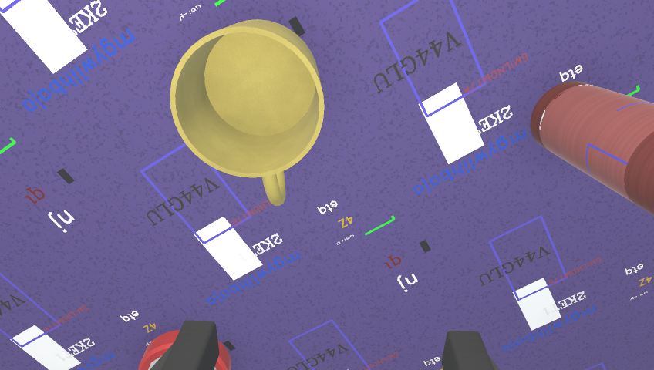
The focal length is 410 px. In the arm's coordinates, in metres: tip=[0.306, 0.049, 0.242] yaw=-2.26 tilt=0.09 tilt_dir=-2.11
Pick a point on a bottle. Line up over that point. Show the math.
Bottle: pixel (600, 136)
Going straight down, the gripper lands at: (310, 100)
Offset right in the picture ≈ 0.184 m
Offset up in the picture ≈ -0.004 m
Picture right, in the arm's axes = (cos(yaw), sin(yaw)) = (cos(-2.26), sin(-2.26)) = (-0.636, -0.772)
Picture up, in the arm's axes = (-sin(yaw), cos(yaw)) = (0.772, -0.636)
Move = offset right × picture right + offset up × picture up = 0.184 × (-0.636, -0.772) + (-0.004) × (0.772, -0.636) = (-0.120, -0.140) m
Goal = tip + move = (0.306, 0.049) + (-0.120, -0.140) = (0.186, -0.091) m
Length of the move = √((-0.120)² + (-0.140)²) = 0.184 m
Lined up before moving (within 0.02 m)? 0.184 ≥ 0.02, so no
